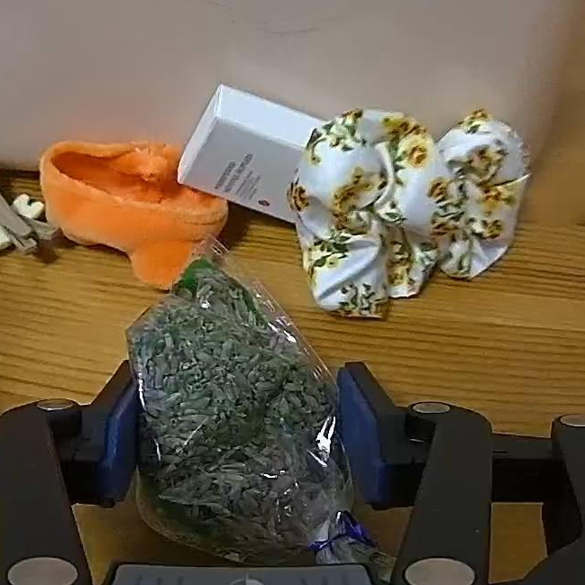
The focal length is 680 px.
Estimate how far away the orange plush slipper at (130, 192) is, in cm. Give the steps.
Physical span: about 3.7 cm
Edge pixels: (101, 244), (159, 143)
Span in pixels = sqrt((159 - 101)^2 + (244 - 143)^2) = 116 px
Distance from the camera = focal length * physical span / span in pixels = 680 * 3.7 / 116 = 21.7 cm
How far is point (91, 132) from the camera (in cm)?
21.5
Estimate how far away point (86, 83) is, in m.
0.200
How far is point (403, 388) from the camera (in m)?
0.179
